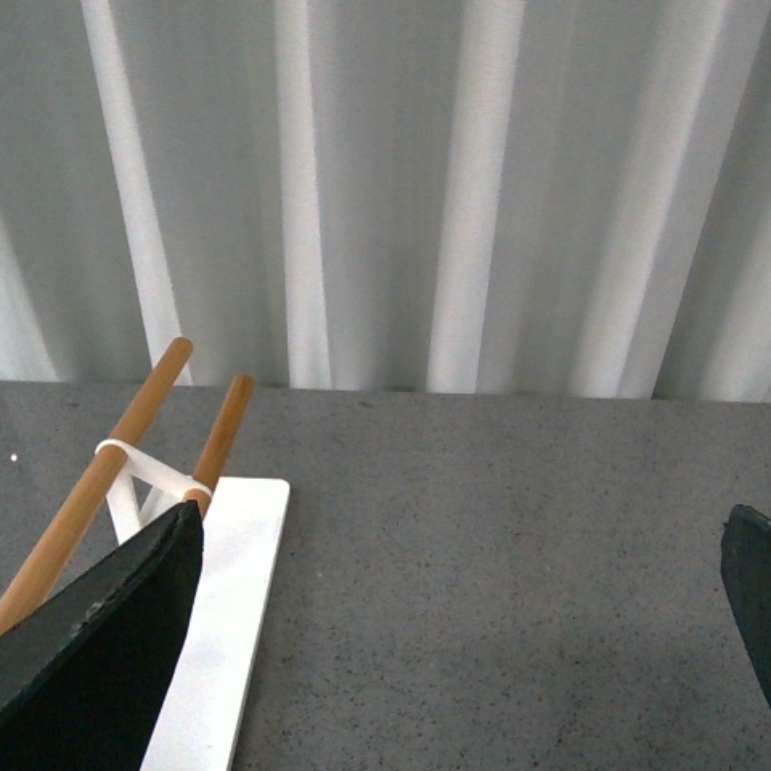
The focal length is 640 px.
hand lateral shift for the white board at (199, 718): left 11.7 cm
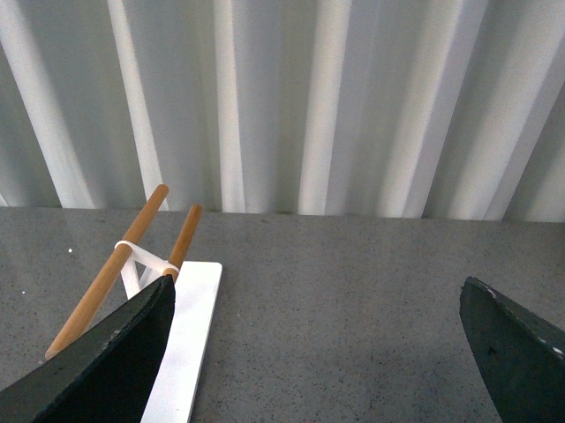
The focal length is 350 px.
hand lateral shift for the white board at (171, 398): left 11.7 cm
